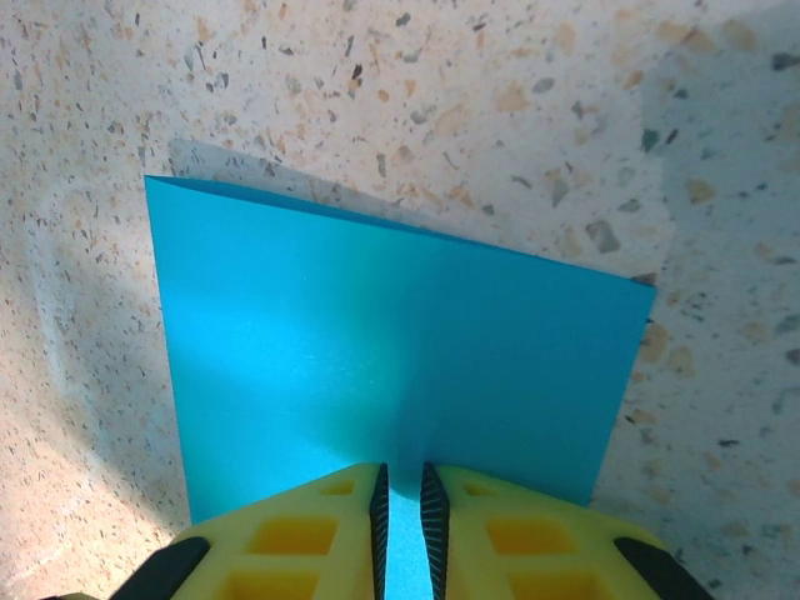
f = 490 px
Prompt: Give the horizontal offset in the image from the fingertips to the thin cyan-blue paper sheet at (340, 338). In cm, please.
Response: Left by 1.3 cm.

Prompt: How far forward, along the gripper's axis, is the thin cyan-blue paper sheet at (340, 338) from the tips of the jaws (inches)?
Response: ~0.4 in.

